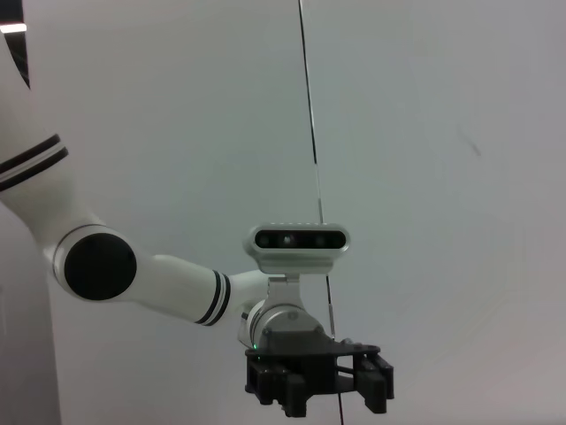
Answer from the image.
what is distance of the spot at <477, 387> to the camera In camera coordinates, the spot at <477, 387> has a depth of 75.7 centimetres.
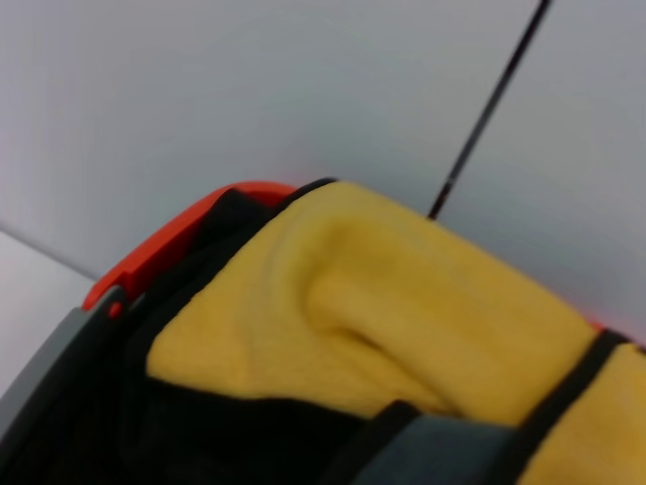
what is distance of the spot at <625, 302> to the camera In camera coordinates, the spot at <625, 302> has a depth of 39.4 centimetres.
